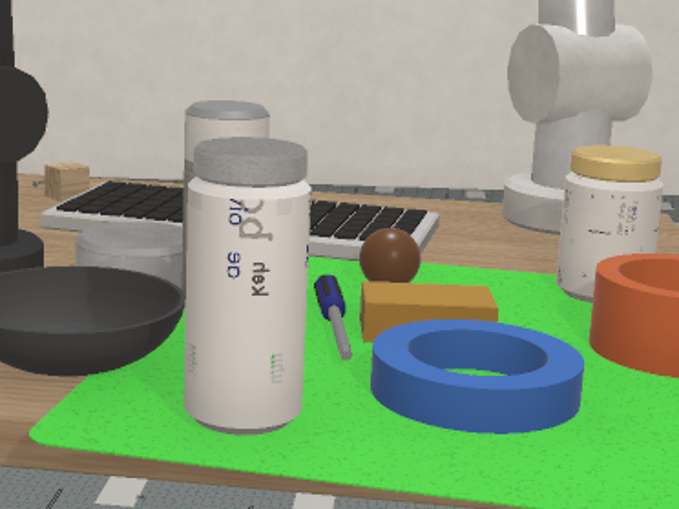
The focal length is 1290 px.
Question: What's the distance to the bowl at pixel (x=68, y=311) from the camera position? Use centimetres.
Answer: 77.6 centimeters

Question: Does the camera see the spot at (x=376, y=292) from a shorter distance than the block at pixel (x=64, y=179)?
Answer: Yes

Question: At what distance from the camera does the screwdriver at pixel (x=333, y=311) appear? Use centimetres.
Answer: 80.8 centimeters

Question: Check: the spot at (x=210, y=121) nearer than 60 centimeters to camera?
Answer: No

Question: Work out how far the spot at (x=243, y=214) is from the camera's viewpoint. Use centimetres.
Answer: 60.6 centimeters

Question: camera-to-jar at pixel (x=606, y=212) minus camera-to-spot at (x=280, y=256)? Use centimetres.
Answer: 25.4 centimeters

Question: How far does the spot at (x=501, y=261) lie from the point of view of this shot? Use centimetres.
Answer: 99.4 centimeters

